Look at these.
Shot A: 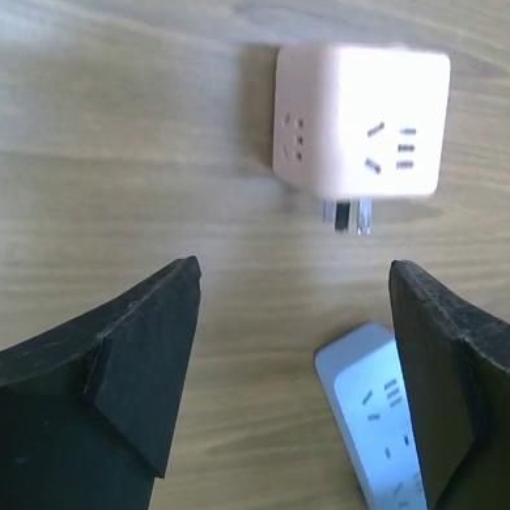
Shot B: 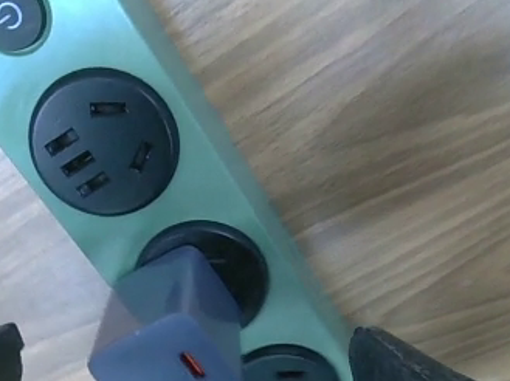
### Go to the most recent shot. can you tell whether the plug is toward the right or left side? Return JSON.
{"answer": "left"}

